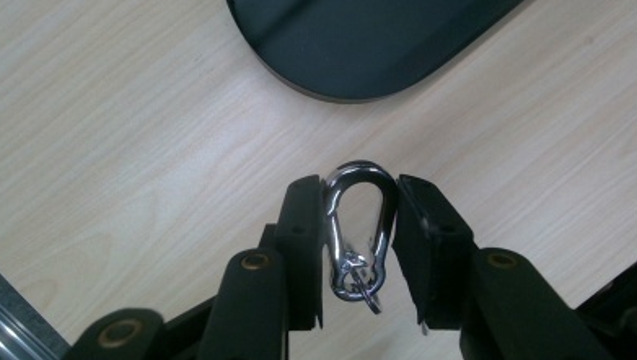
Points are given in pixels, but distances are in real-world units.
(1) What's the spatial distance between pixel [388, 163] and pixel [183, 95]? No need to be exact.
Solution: About 14 cm.
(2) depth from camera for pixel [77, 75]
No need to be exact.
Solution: I'd say 22 cm.
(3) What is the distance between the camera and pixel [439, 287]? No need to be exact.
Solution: About 7 cm from the camera.
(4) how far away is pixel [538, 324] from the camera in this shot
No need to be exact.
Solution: The depth is 5 cm.
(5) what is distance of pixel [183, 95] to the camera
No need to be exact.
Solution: Depth: 23 cm.
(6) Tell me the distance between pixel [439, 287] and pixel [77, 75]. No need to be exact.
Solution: It's about 25 cm.
